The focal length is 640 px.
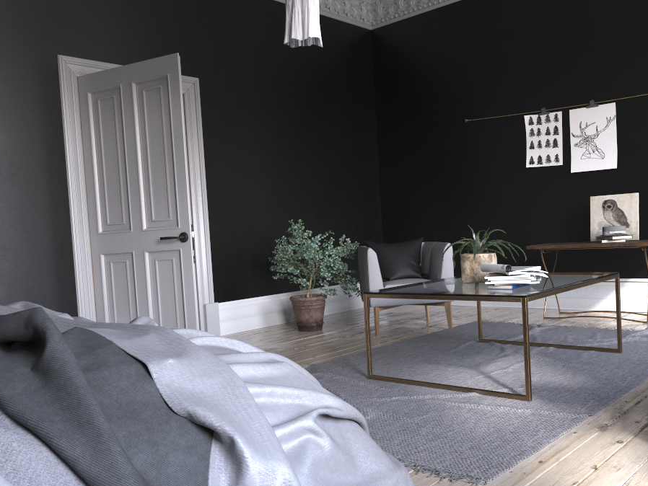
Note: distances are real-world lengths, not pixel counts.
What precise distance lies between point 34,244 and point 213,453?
4242 millimetres

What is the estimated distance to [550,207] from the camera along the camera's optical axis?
6.83m

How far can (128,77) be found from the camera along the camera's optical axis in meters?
5.11

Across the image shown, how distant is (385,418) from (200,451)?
1.97 metres

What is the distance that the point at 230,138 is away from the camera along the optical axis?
21.5 feet

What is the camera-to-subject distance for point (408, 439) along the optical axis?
112 inches

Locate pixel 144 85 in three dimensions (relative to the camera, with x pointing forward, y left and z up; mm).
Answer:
(5061, 1405, 1234)

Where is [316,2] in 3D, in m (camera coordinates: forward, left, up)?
(3.04, 0.04, 1.13)

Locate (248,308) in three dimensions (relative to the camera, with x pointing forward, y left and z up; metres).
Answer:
(6.61, 0.78, -0.69)

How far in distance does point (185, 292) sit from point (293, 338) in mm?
1337

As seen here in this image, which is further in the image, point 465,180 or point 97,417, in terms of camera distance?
point 465,180

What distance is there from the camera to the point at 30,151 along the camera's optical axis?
5062 millimetres

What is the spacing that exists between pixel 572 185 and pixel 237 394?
5.95 m

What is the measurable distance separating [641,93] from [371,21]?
137 inches

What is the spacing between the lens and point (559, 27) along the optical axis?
6.68 meters

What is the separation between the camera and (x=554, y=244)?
20.1 feet

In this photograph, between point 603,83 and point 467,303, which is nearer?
point 603,83

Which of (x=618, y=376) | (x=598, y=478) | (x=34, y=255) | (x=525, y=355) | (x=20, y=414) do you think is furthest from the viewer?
(x=34, y=255)

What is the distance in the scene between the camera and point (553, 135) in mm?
6774

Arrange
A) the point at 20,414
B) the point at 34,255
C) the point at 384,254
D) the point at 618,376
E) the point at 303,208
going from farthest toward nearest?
1. the point at 303,208
2. the point at 384,254
3. the point at 34,255
4. the point at 618,376
5. the point at 20,414

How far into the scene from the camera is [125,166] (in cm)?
519

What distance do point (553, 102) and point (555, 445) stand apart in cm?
492

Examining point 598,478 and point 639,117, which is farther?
point 639,117
